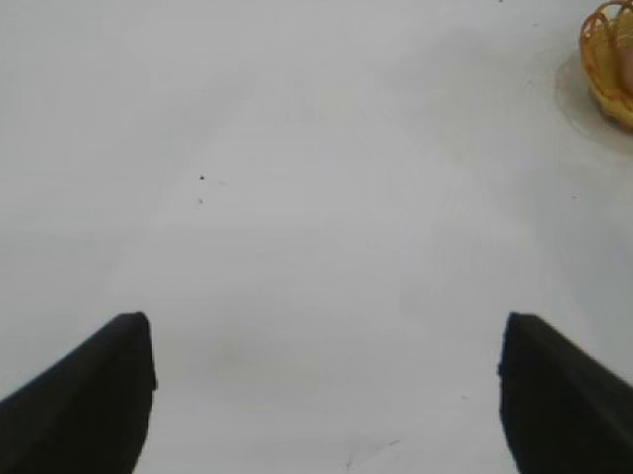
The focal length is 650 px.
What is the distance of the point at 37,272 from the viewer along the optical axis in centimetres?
39.1

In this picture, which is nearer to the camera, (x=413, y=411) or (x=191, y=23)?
(x=413, y=411)

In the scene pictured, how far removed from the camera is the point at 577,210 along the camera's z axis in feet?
1.344

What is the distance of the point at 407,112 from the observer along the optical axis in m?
0.460

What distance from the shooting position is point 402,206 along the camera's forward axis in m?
0.414

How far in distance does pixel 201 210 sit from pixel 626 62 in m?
0.308

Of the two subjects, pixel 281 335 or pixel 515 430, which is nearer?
pixel 515 430

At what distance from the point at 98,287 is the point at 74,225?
0.051 meters

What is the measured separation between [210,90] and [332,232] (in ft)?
0.507

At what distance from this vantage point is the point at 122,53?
0.500 meters

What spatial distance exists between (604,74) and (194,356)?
340 millimetres

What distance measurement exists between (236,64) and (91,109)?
0.365ft

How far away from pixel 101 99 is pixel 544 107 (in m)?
0.320

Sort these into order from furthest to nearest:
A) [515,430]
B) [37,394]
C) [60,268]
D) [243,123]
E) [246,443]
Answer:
[243,123] > [60,268] > [246,443] > [515,430] > [37,394]

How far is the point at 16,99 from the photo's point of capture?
18.66 inches

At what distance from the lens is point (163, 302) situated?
379 millimetres

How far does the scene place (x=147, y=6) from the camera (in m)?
0.531

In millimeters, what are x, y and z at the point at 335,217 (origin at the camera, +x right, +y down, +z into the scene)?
(12, -12, 410)

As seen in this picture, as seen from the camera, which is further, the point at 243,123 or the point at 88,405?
the point at 243,123

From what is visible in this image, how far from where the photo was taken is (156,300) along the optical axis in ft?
1.246

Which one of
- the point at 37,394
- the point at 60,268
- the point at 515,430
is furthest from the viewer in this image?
the point at 60,268

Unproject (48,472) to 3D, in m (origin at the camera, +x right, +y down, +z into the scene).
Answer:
(-0.033, 0.029, 0.083)

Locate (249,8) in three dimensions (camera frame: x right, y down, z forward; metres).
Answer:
(-0.055, -0.188, 0.529)
